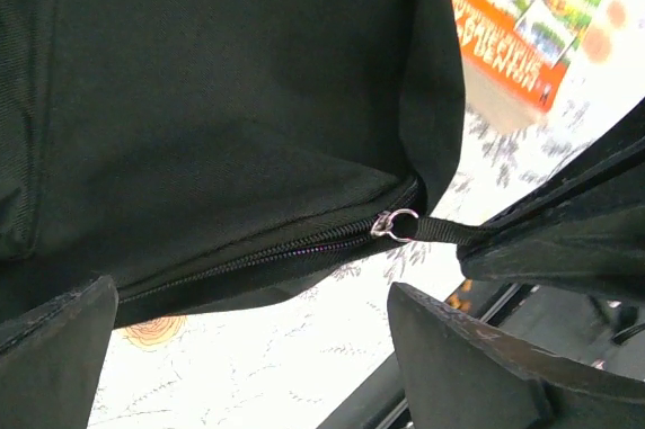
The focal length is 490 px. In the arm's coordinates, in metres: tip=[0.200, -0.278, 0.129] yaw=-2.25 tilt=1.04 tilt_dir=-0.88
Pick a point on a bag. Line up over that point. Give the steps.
Bag: pixel (160, 123)
Spot straight below the gripper: (209, 294)
Offset right in the image ~ -0.017 m
Offset up in the image ~ 0.083 m
Image right, in the arm's axes = (cos(yaw), sin(yaw)) = (cos(-2.25), sin(-2.25)) = (-0.628, -0.778)
Image up, in the arm's axes = (-sin(yaw), cos(yaw)) = (0.778, -0.628)
Move = offset right * image right + offset up * image up = -0.017 * (-0.628, -0.778) + 0.083 * (0.778, -0.628) = (0.075, -0.039) m
New position = tip + move = (0.200, -0.278) + (0.075, -0.039) = (0.275, -0.317) m
Length of the move = sqrt(0.075**2 + (-0.039)**2) = 0.085 m
Lined up before the move (within 0.02 m)? 0.085 >= 0.02, so no
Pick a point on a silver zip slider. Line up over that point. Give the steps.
Silver zip slider: pixel (382, 230)
Spot straight below the gripper: (209, 294)
Offset right in the image ~ 0.057 m
Offset up in the image ~ 0.024 m
Image right, in the arm's axes = (cos(yaw), sin(yaw)) = (cos(-2.25), sin(-2.25)) = (-0.628, -0.778)
Image up, in the arm's axes = (-sin(yaw), cos(yaw)) = (0.778, -0.628)
Move = offset right * image right + offset up * image up = 0.057 * (-0.628, -0.778) + 0.024 * (0.778, -0.628) = (-0.017, -0.059) m
New position = tip + move = (0.200, -0.278) + (-0.017, -0.059) = (0.183, -0.337) m
Length of the move = sqrt((-0.017)**2 + (-0.059)**2) = 0.061 m
Lined up before the move (within 0.02 m)? 0.061 >= 0.02, so no
